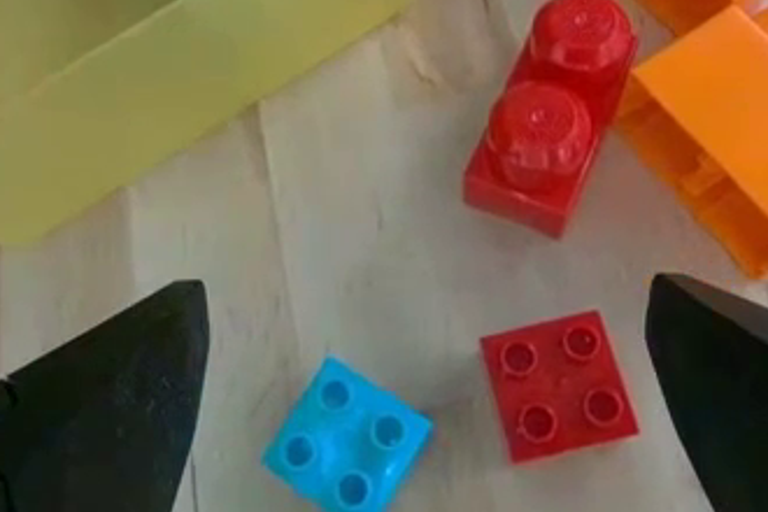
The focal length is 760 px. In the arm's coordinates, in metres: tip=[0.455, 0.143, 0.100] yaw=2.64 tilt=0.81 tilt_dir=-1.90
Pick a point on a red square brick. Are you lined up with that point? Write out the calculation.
Red square brick: pixel (559, 387)
Going straight down, the gripper lands at: (482, 423)
Gap right in the image ≈ 0.019 m
Gap up in the image ≈ 0.006 m
Image right, in the arm's axes = (cos(yaw), sin(yaw)) = (cos(2.64), sin(2.64)) = (-0.877, 0.481)
Image up, in the arm's axes = (-sin(yaw), cos(yaw)) = (-0.481, -0.877)
Move = gap right × image right + gap up × image up = 0.019 × (-0.877, 0.481) + 0.006 × (-0.481, -0.877) = (-0.020, 0.004) m
New position = tip + move = (0.455, 0.143) + (-0.020, 0.004) = (0.435, 0.147) m
Length of the move = √((-0.020)² + 0.004²) = 0.02040 m
Lined up (within 0.02 m)? 0.02040 ≥ 0.02, so no
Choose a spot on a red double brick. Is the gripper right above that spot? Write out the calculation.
Red double brick: pixel (545, 115)
Going straight down, the gripper lands at: (482, 423)
Gap right in the image ≈ 0.022 m
Gap up in the image ≈ 0.072 m
Image right, in the arm's axes = (cos(yaw), sin(yaw)) = (cos(2.64), sin(2.64)) = (-0.877, 0.481)
Image up, in the arm's axes = (-sin(yaw), cos(yaw)) = (-0.481, -0.877)
Move = gap right × image right + gap up × image up = 0.022 × (-0.877, 0.481) + 0.072 × (-0.481, -0.877) = (-0.054, -0.053) m
New position = tip + move = (0.455, 0.143) + (-0.054, -0.053) = (0.401, 0.090) m
Length of the move = √((-0.054)² + (-0.053)²) = 0.076 m
Lined up (within 0.02 m)? 0.076 ≥ 0.02, so no
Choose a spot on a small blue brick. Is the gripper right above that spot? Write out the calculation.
Small blue brick: pixel (347, 445)
Going straight down, the gripper lands at: (482, 423)
Gap right in the image ≈ -0.032 m
Gap up in the image ≈ -0.007 m
Image right, in the arm's axes = (cos(yaw), sin(yaw)) = (cos(2.64), sin(2.64)) = (-0.877, 0.481)
Image up, in the arm's axes = (-sin(yaw), cos(yaw)) = (-0.481, -0.877)
Move = gap right × image right + gap up × image up = -0.032 × (-0.877, 0.481) + (-0.007) × (-0.481, -0.877) = (0.031, -0.009) m
New position = tip + move = (0.455, 0.143) + (0.031, -0.009) = (0.486, 0.134) m
Length of the move = √(0.031² + (-0.009)²) = 0.032 m
Lined up (within 0.02 m)? 0.032 ≥ 0.02, so no
